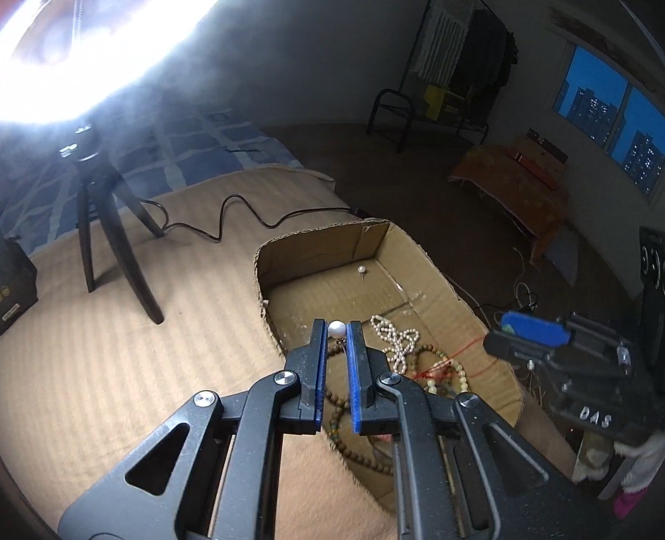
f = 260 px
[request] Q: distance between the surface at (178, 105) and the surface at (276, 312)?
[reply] 38.6 inches.
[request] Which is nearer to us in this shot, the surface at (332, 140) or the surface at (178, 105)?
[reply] The surface at (178, 105).
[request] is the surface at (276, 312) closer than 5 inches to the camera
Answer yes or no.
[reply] No.
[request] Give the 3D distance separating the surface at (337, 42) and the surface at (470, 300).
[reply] 63.6 inches.
